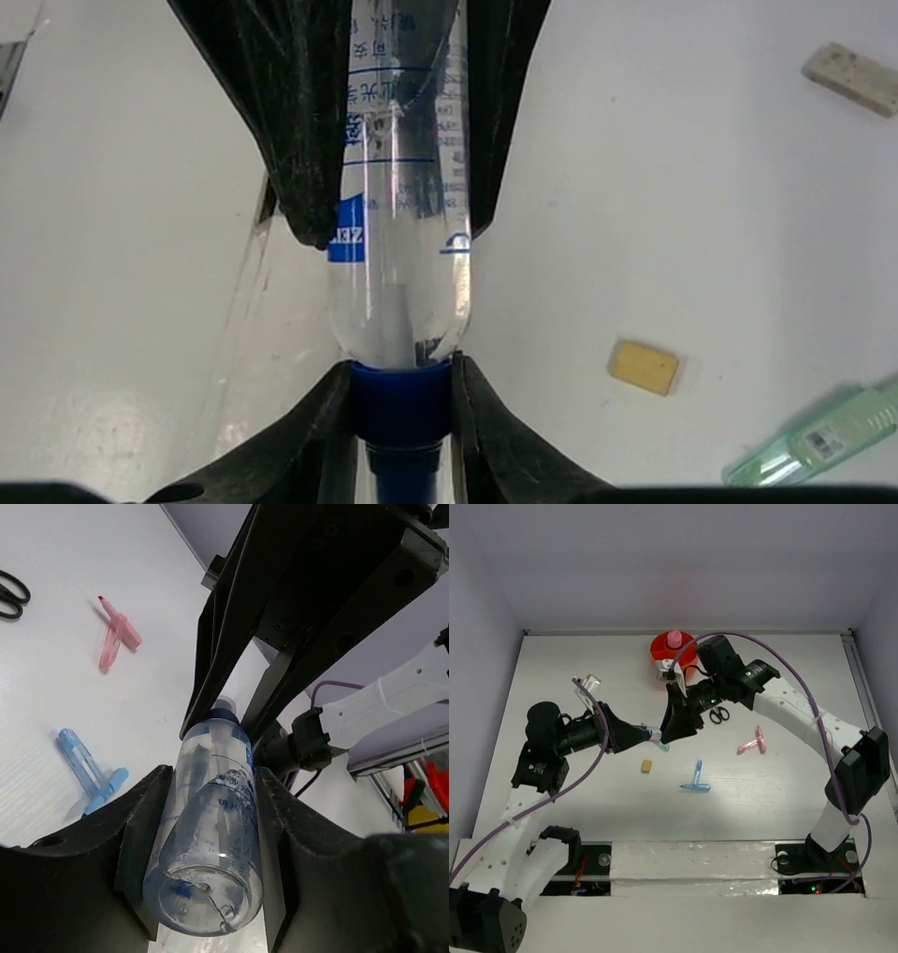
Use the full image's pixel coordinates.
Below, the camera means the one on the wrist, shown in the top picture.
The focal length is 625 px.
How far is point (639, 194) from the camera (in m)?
0.389
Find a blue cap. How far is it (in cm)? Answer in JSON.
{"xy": [402, 404], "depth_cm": 13.1}
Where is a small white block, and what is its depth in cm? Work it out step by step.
Position in the image: (858, 77)
Opposite edges: (849, 98), (870, 58)
Size in the image = sqrt((870 - 849)^2 + (98 - 58)^2) = 45 px
Real size: about 2.5 cm
Depth = focal length * real size / size in the image = 625 * 2.5 / 45 = 34.7 cm
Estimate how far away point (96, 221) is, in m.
0.580
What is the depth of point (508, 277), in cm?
40.7
